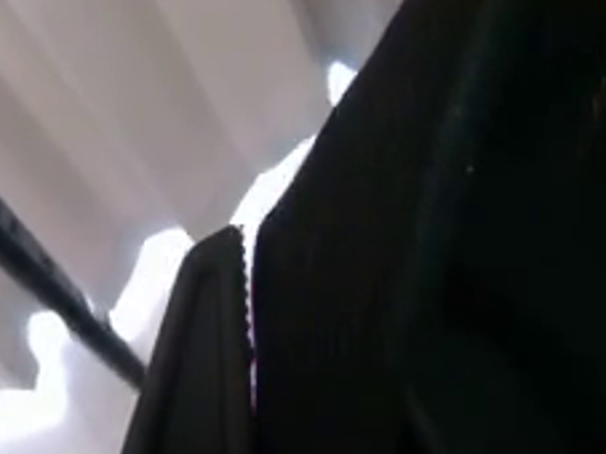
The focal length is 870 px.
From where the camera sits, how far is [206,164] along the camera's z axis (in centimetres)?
129.3

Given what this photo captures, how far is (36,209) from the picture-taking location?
1.159 meters

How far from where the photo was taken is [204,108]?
1.231 meters

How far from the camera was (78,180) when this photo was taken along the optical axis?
3.880 ft

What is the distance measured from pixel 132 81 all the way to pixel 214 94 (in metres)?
0.140

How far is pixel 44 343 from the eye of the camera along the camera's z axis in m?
1.308

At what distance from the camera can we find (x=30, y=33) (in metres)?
1.014

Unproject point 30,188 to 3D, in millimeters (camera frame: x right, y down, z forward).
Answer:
(-364, -51, 1136)

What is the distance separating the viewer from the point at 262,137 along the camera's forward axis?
1.334m

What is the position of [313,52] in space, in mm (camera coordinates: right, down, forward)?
(13, -251, 1299)

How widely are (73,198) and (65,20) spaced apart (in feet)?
0.886

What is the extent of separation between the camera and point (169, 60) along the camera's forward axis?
1151 millimetres

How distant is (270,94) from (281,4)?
138 millimetres

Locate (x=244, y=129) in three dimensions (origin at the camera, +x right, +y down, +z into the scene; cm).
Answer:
(-8.8, -14.1, 130.1)

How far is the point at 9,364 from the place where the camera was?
1.226 m
